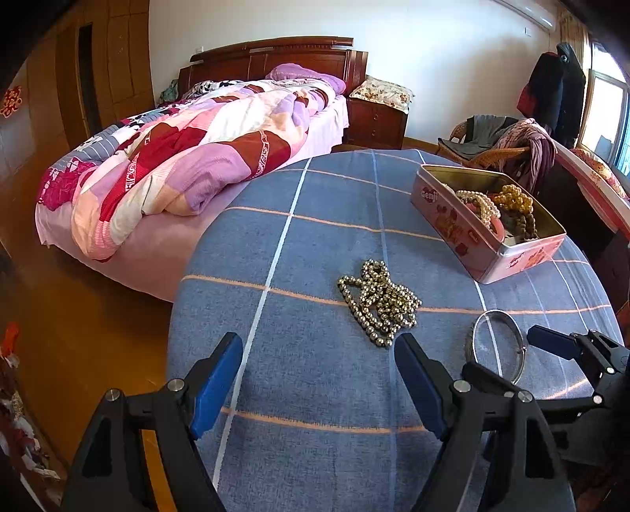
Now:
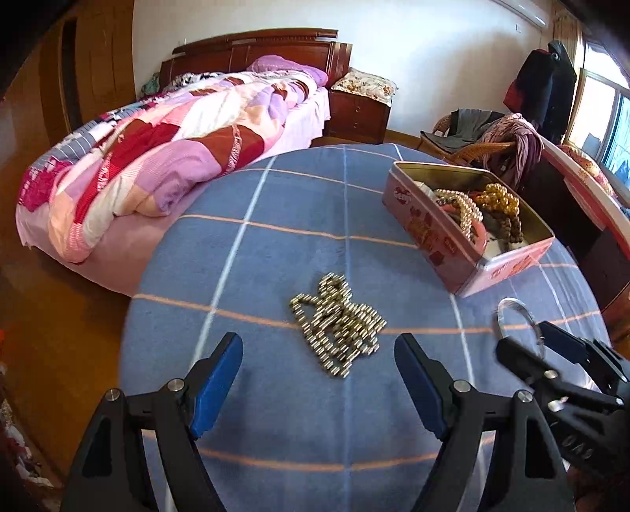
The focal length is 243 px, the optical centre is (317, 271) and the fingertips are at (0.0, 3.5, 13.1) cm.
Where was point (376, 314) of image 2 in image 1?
[413, 295]
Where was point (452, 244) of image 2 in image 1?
[475, 235]
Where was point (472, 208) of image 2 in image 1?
[491, 206]
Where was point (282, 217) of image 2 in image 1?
[322, 212]
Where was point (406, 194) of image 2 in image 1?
[433, 193]
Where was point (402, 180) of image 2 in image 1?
[429, 180]
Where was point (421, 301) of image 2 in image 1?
[449, 286]
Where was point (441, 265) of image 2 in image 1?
[466, 255]
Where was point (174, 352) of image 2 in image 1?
[229, 327]
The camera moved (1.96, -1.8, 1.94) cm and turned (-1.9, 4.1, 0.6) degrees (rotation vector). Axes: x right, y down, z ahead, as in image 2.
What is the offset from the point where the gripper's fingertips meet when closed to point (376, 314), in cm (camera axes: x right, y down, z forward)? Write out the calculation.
Match in image 1: (413, 295)
Lens distortion: small
Corrected for the turn = (413, 295) rotated by (1.9, -4.1, -0.6) degrees = (393, 285)
Shift in y = 285 − 314 = -29 px
Pixels from centre = 285 − 271 = 14 px
Depth = (focal length × move down − pixels from centre × move ahead) / shift = (243 × (-1.8) − 14 × 1.94) / (-29) = (-437.4 − 27.16) / (-29) = -464.56 / (-29) = 16.0 cm
Right of the camera = (x − centre x) × depth / focal length = (376 − 317) × 16.0 / 243 = 3.9 cm
Down from the camera = (y − centre y) × depth / focal length = (314 − 271) × 16.0 / 243 = 2.8 cm
Offset = (right, down, depth) − fingertips = (3.9, 2.8, 16.0) − (0.0, 3.5, 13.1) = (3.9, -0.7, 2.9) cm
Between the fingers? no
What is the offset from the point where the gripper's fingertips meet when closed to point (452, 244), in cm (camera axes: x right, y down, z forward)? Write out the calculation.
Match in image 1: (475, 235)
Lens distortion: too large to triangulate
Estimated depth ≈ 17.1 cm
Right of the camera ≈ 10.7 cm
Down from the camera ≈ -2.2 cm
Offset = (right, down, depth) − fingertips = (10.7, -2.2, 17.1) − (0.0, 3.5, 13.1) = (10.7, -5.7, 4.0) cm
Between the fingers? no
